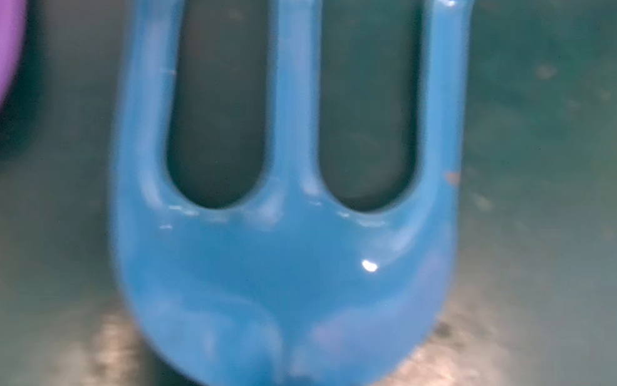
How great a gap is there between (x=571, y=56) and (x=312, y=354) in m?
0.082

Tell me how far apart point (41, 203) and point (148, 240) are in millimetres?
29

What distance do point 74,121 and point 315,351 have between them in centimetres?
6.7

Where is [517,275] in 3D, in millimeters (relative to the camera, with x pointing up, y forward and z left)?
(-17, 103, -46)

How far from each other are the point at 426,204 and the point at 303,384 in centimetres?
4.1

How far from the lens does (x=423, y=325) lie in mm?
88

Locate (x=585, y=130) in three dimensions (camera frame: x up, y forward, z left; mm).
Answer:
(13, 102, -61)

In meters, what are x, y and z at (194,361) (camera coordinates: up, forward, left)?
(-0.030, 0.080, 0.022)

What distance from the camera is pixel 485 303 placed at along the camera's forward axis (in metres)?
0.103

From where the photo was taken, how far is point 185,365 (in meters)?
0.080

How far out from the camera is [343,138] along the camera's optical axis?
0.094m

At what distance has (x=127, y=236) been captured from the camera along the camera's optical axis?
0.080 m

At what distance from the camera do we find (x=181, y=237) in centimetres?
8.0

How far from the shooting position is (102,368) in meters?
0.092

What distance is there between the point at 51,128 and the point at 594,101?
0.393 feet

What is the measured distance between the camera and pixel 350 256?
0.278ft

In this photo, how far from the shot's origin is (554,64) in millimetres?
99

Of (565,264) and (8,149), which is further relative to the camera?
(565,264)

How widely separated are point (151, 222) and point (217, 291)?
0.018 metres
